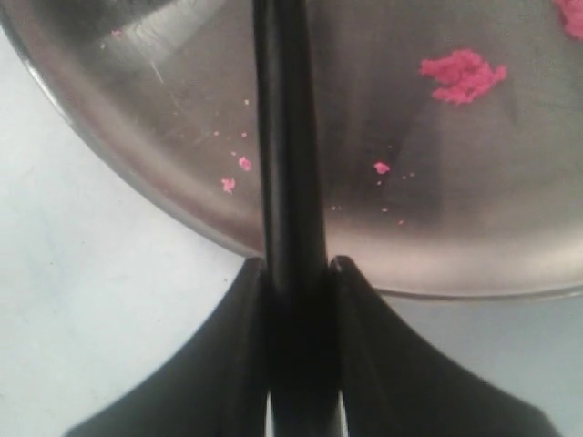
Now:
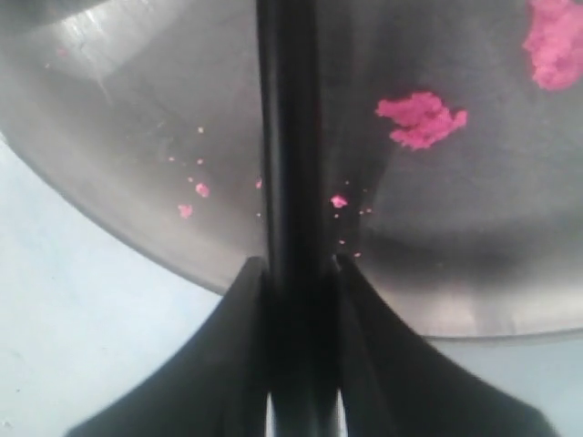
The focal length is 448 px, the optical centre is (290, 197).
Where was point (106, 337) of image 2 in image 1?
[91, 387]
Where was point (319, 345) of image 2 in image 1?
on the gripper
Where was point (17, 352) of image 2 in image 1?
out of view
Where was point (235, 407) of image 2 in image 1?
on the gripper
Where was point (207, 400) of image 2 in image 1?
on the gripper
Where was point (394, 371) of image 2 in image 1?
on the gripper
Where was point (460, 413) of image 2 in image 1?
on the gripper
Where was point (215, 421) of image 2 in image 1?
on the gripper
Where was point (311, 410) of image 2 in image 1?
on the gripper
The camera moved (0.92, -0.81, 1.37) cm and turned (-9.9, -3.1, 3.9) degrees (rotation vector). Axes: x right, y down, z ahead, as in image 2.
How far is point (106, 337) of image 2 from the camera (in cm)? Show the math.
Same point in image 1: (91, 387)
Lens distortion: small
Corrected for the turn = (91, 387) rotated by (9.9, 3.1, -3.9) degrees = (139, 309)
Disparity in x = 139 − 106 = 33 px
Pixels from centre = 139 − 290 = -151 px
Depth = (focal length × move right − pixels from centre × move ahead) / disparity = (448 × 0.92 − (-151) × 1.37) / 33 = (412.16 − (-206.87)) / 33 = 619.03 / 33 = 18.8 cm
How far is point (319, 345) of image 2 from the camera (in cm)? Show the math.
Same point in image 1: it moves with the camera, so can't triangulate
Depth ≈ 8.0 cm
